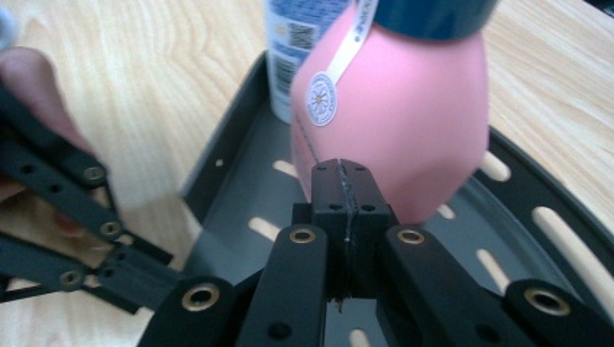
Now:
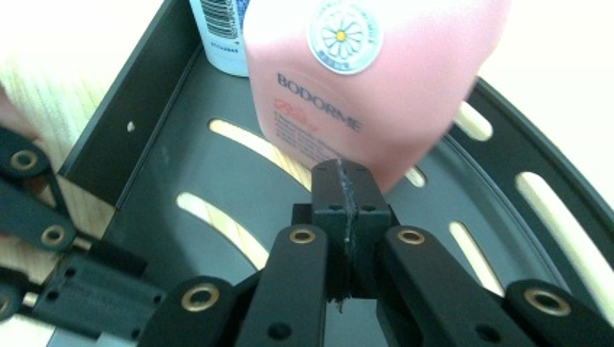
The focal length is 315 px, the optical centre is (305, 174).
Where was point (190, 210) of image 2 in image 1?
[260, 231]
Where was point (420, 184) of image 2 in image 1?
[450, 217]
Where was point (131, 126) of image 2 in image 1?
[219, 162]
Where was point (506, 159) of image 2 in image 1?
[522, 197]
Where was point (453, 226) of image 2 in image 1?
[481, 252]
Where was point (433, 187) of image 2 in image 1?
[462, 219]
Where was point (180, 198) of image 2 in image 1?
[251, 222]
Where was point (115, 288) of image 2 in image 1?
on the gripper
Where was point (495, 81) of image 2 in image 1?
[510, 133]
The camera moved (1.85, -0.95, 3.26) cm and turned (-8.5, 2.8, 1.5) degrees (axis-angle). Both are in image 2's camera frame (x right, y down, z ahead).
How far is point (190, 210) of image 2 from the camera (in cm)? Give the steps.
Match in image 1: (260, 231)
Lens distortion: small
With the camera's turn undone = (260, 231) rotated by (8.5, -2.8, -1.5) degrees = (246, 185)
Disparity in x = 246 - 190 = 56 px
Pixels from centre = 246 - 305 = -59 px
Depth = (focal length · move right - pixels from centre · move ahead) / disparity = (315 · 1.85 - (-59) · 3.26) / 56 = (582.75 - (-192.34)) / 56 = 775.09 / 56 = 13.8 cm
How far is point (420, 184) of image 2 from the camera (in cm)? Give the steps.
Match in image 1: (450, 217)
Lens distortion: small
With the camera's turn undone = (450, 217) rotated by (8.5, -2.8, -1.5) degrees = (431, 166)
Disparity in y = 166 - 184 = -18 px
Pixels from centre = 166 - 174 = -8 px
Depth = (focal length · move down - pixels from centre · move ahead) / disparity = (315 · (-0.95) - (-8) · 3.26) / (-18) = (-299.25 - (-26.08)) / (-18) = -273.17 / (-18) = 15.2 cm
